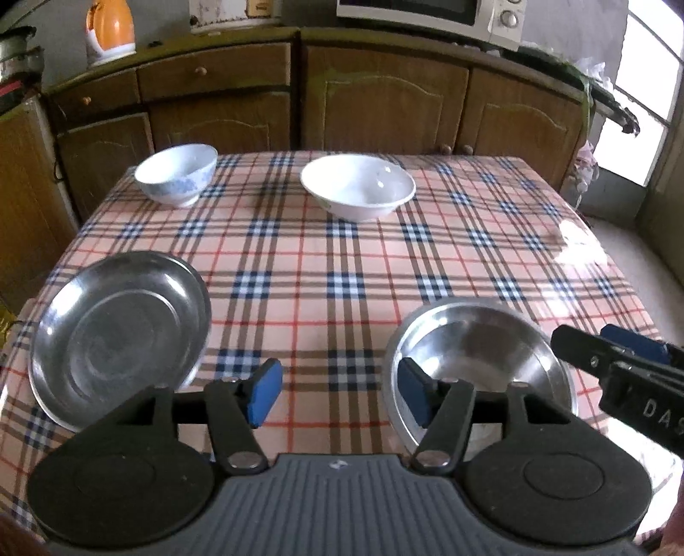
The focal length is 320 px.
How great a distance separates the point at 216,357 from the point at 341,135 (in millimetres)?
600

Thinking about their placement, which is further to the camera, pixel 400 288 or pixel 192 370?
pixel 400 288

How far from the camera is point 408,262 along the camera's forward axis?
369 mm

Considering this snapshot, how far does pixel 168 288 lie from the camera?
30.3 cm

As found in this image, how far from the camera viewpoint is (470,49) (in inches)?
19.97

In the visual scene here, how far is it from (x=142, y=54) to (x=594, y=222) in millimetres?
2195

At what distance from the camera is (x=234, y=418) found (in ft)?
0.25

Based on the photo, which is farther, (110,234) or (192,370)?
(110,234)

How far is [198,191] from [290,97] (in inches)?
14.83

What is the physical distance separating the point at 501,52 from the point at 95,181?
4.105 ft

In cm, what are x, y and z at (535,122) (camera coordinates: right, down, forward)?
(49.4, -42.9, 61.4)

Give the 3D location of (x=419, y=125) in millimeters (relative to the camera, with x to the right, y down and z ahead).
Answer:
(183, -388, 653)

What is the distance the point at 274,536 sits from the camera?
39 mm

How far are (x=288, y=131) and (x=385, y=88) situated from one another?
247 millimetres

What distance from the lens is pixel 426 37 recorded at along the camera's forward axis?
1.912 ft

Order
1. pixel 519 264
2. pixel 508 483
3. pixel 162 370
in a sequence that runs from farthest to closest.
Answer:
pixel 519 264 → pixel 162 370 → pixel 508 483

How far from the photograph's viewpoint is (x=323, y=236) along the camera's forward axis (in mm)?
392

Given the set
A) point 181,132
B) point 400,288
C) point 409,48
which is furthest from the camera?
point 181,132

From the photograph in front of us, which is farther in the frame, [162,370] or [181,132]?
[181,132]

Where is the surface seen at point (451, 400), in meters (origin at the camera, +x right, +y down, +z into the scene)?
(0.032, 0.031, 0.084)

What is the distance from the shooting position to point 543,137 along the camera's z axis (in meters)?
0.64

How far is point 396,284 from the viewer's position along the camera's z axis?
34.4 centimetres

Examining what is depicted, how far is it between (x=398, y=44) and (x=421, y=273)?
52.4cm
